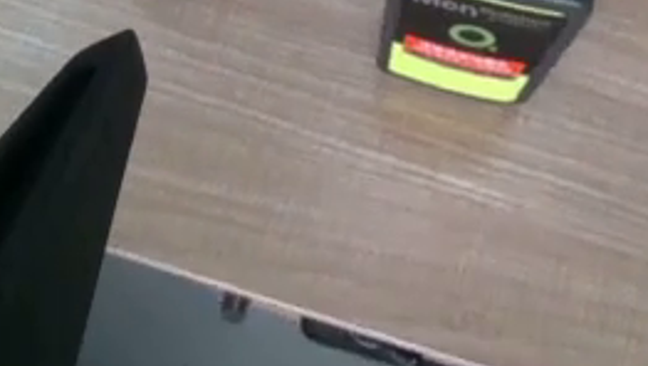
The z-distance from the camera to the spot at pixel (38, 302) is 3.4 inches.
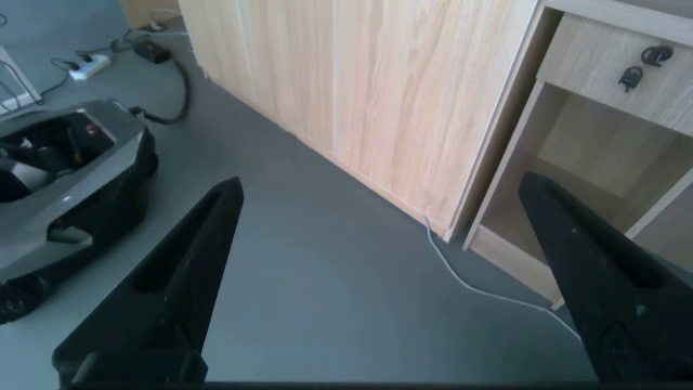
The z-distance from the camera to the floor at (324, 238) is 39.2 inches.
